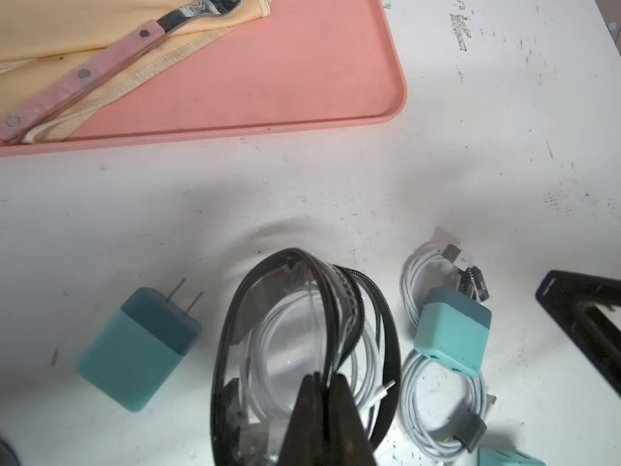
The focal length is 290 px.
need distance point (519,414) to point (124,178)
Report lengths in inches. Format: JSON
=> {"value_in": 13.4}
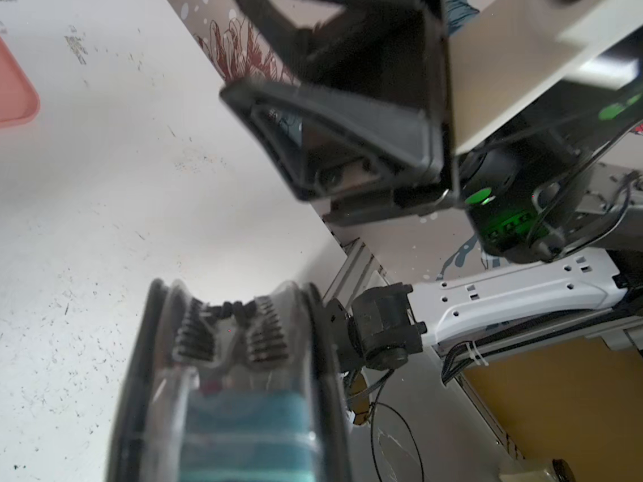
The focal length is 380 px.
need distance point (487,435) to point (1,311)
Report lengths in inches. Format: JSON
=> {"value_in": 35.1}
